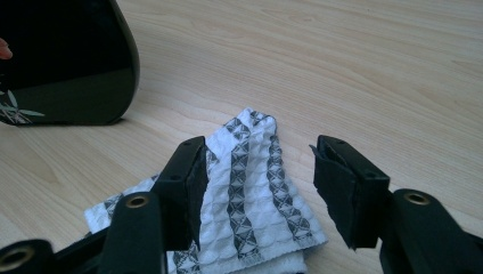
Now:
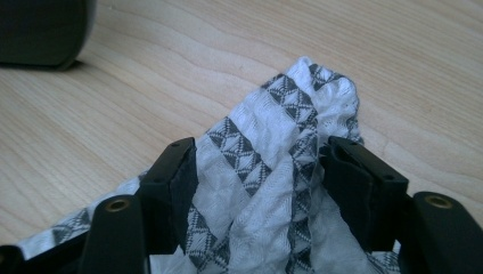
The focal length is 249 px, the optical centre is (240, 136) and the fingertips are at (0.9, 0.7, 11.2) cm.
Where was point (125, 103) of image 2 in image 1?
[145, 141]
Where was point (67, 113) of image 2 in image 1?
[111, 148]
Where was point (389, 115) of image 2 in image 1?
[303, 138]
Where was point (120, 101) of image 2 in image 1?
[142, 139]
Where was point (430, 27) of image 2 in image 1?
[329, 87]
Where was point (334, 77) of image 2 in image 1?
[264, 116]
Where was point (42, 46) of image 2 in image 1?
[101, 110]
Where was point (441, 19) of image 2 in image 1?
[336, 83]
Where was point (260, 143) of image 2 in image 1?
[220, 155]
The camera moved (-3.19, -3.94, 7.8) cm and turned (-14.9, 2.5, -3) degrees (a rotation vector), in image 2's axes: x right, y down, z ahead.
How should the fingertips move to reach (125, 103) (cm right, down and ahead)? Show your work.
Same point in image 1: (145, 141)
Lens distortion: small
Without the rotation = (145, 141) rotated by (14.9, -2.5, 3) degrees = (131, 69)
Disparity in y = 69 - 103 = -34 px
Pixels from centre = 69 - 136 = -67 px
Depth = (focal length * move down - pixels from centre * move ahead) / disparity = (249 * (-3.94) - (-67) * 7.8) / (-34) = (-981.06 - (-522.6)) / (-34) = -458.46 / (-34) = 13.5 cm
Right of the camera = (x - centre x) * depth / focal length = (125 - 240) * 13.5 / 249 = -6.2 cm
Down from the camera = (y - centre y) * depth / focal length = (103 - 136) * 13.5 / 249 = -1.8 cm
Offset = (right, down, depth) - fingertips = (-6.2, -1.8, 13.5) - (0.9, 0.7, 11.2) = (-7.1, -2.5, 2.3) cm
Is that point where the fingertips would close? no
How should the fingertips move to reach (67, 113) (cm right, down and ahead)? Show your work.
Same point in image 1: (111, 148)
Lens distortion: small
Without the rotation = (111, 148) rotated by (14.9, -2.5, 3) degrees = (95, 74)
Disparity in y = 74 - 113 = -39 px
Pixels from centre = 74 - 136 = -62 px
Depth = (focal length * move down - pixels from centre * move ahead) / disparity = (249 * (-3.94) - (-62) * 7.8) / (-39) = (-981.06 - (-483.6)) / (-39) = -497.46 / (-39) = 12.8 cm
Right of the camera = (x - centre x) * depth / focal length = (67 - 240) * 12.8 / 249 = -8.9 cm
Down from the camera = (y - centre y) * depth / focal length = (113 - 136) * 12.8 / 249 = -1.2 cm
Offset = (right, down, depth) - fingertips = (-8.9, -1.2, 12.8) - (0.9, 0.7, 11.2) = (-9.8, -1.9, 1.6) cm
Is that point where the fingertips would close? no
